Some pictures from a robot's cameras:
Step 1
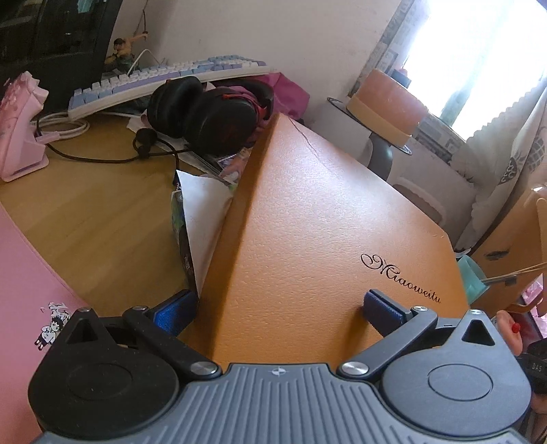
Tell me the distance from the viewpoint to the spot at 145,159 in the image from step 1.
It's roughly 28 cm from the lens.
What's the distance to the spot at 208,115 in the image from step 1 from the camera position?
28 cm from the camera.
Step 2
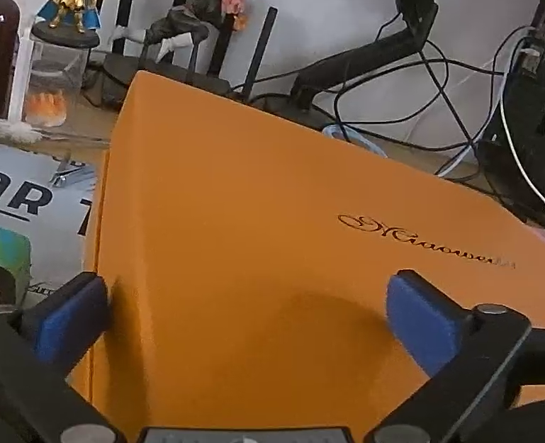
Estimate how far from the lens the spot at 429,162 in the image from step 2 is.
Somewhere near 87 cm.
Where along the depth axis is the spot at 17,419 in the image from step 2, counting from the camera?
7 cm from the camera.
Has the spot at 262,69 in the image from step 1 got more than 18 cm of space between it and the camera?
Yes.
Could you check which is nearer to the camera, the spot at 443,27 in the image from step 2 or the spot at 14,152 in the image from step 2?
The spot at 14,152 in the image from step 2, it seems.
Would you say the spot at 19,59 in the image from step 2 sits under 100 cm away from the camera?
Yes.
